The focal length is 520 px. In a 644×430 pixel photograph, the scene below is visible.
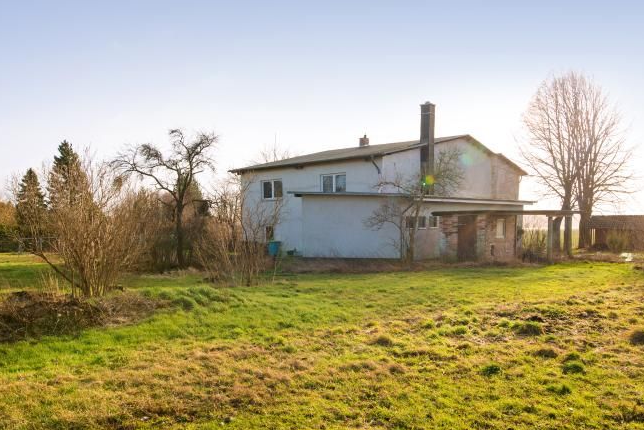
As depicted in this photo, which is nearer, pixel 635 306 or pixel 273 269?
pixel 635 306

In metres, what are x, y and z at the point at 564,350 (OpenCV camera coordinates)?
(3.80, 2.13, 7.93)

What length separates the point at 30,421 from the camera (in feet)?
17.4

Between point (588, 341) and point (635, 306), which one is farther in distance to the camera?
point (635, 306)

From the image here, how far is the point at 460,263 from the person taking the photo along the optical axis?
22.7m

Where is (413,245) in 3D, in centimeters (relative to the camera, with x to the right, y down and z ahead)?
(408, 136, 2286)

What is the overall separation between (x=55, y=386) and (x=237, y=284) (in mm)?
8105

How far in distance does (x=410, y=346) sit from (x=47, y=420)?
4986 millimetres

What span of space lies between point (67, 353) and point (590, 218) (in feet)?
110

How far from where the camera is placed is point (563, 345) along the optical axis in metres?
8.23

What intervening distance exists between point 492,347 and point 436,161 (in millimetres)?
20799

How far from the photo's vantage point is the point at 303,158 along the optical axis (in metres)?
32.1

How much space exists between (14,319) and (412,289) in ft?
31.4

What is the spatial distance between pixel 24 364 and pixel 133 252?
5432mm

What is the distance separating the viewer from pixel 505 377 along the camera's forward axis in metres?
6.72

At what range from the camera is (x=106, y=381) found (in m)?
6.43

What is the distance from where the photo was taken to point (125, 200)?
12.8 m

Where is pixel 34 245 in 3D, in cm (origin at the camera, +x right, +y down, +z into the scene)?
(-646, 69, 1196)

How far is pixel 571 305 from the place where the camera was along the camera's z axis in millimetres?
11431

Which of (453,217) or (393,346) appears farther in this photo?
(453,217)

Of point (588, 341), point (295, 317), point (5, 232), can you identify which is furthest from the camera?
point (5, 232)

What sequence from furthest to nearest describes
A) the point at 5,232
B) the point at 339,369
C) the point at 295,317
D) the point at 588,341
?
the point at 5,232 > the point at 295,317 > the point at 588,341 > the point at 339,369

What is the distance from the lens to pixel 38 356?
7.50 meters
